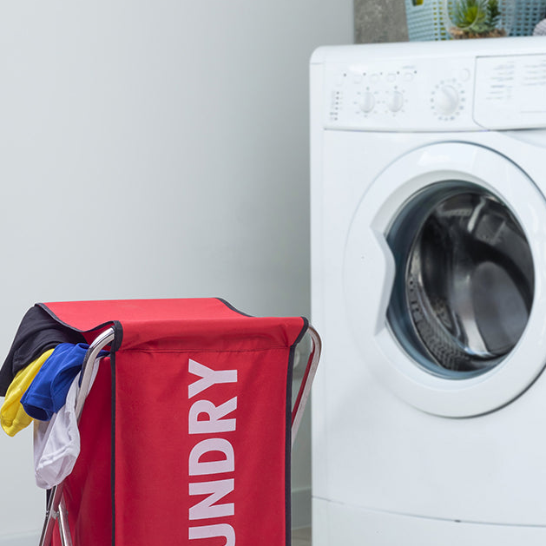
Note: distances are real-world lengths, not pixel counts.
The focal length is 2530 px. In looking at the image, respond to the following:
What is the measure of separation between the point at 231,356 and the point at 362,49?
1.74 meters

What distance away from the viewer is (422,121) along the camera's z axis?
4613mm

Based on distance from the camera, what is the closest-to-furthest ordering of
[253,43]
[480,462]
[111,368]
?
[111,368] → [480,462] → [253,43]

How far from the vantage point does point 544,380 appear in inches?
174

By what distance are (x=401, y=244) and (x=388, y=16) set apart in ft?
3.94

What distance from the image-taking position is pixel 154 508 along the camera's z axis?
3097 millimetres

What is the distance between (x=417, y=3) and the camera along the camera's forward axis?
16.4 feet

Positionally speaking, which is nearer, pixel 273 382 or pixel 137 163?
pixel 273 382

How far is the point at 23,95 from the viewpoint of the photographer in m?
4.80

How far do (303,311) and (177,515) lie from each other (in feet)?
8.86

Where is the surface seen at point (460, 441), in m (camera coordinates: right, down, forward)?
(0.34, 0.31, 4.59)

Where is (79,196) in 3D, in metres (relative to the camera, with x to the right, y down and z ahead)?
(-0.38, -0.15, 4.97)

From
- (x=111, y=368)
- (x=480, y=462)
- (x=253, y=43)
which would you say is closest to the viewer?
(x=111, y=368)

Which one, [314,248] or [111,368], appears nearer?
[111,368]

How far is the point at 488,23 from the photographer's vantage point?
474 cm

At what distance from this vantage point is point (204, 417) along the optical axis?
10.3ft

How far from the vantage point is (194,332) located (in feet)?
10.1

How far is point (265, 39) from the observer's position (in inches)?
220

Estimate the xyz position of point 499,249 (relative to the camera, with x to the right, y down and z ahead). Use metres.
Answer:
(0.41, -0.04, 4.61)

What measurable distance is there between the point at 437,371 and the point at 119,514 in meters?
1.66

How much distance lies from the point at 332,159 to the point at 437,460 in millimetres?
631

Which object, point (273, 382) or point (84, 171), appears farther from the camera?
point (84, 171)

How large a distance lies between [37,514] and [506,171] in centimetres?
119
